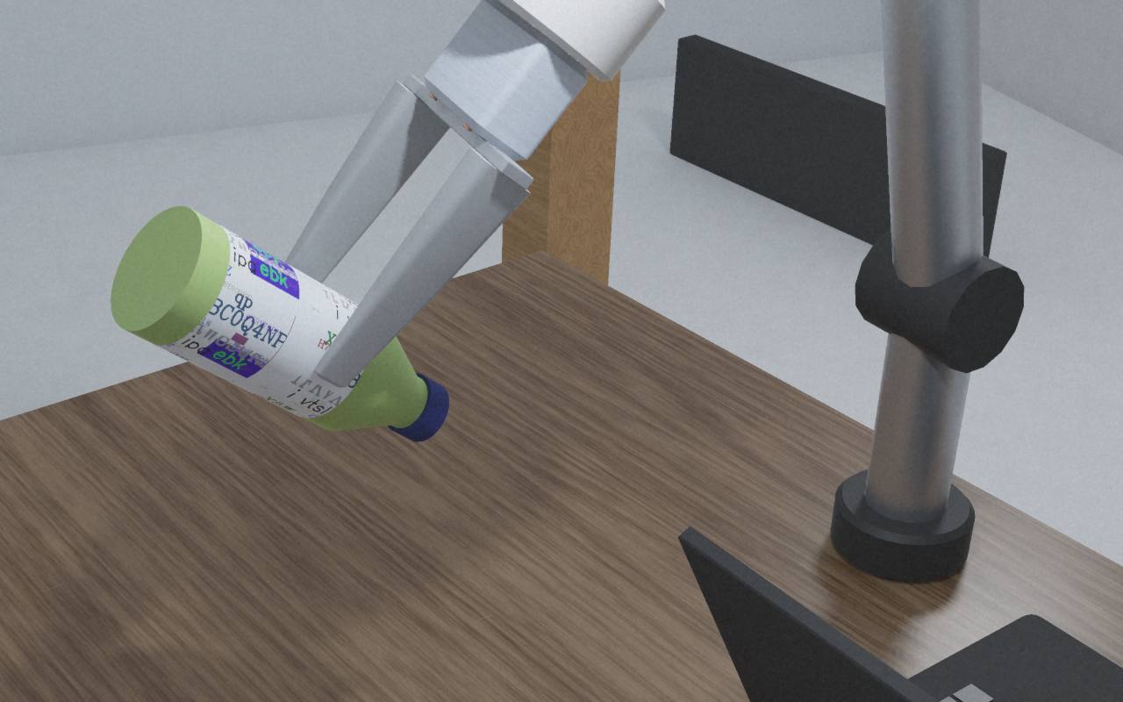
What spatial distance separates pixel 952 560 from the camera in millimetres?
1057

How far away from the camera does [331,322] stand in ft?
2.390

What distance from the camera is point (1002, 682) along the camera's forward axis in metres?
0.958

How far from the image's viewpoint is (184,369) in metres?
1.262

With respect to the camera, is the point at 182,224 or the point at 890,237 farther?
the point at 890,237

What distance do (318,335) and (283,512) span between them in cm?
40.2

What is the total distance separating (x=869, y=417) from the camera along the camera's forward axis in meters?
2.956

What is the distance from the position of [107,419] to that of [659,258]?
237.5 cm

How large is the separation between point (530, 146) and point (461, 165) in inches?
1.40

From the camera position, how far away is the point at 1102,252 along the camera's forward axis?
3615 mm

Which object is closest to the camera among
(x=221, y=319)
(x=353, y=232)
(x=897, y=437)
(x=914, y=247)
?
(x=221, y=319)

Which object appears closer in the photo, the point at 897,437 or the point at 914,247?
the point at 914,247

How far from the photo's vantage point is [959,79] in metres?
0.900

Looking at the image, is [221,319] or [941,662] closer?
[221,319]

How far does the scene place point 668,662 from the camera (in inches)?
38.60

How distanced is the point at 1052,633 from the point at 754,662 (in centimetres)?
27.2

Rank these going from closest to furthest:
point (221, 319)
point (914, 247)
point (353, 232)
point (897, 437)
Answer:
point (221, 319)
point (353, 232)
point (914, 247)
point (897, 437)

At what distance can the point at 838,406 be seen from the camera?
2.984m

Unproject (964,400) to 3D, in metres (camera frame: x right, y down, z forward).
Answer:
(0.246, 0.030, 1.033)

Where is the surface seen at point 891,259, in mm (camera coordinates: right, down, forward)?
(195, -54, 1000)

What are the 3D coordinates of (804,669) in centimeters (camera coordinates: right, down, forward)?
(10.9, 14.2, 75.8)

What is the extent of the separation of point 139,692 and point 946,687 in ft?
1.479

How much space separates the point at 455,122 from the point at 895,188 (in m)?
0.325
